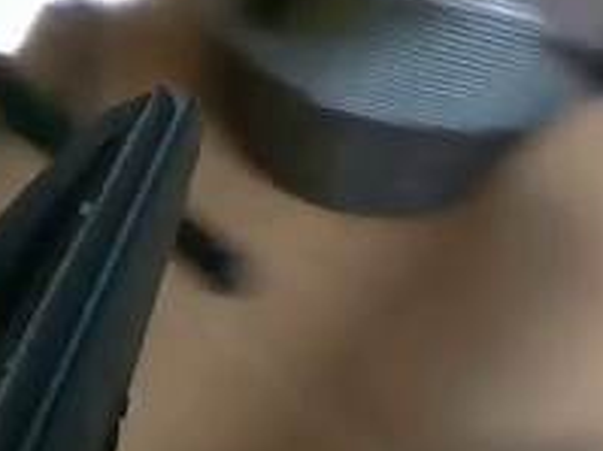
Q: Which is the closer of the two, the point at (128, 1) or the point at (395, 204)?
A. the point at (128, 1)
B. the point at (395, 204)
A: B.
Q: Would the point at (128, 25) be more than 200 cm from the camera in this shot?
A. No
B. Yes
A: A.
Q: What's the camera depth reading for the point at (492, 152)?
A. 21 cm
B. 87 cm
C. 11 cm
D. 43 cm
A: B.
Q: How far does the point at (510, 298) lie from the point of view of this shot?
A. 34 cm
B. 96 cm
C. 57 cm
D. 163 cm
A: B.
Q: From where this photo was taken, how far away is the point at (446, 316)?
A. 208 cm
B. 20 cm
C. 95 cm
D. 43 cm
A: C.
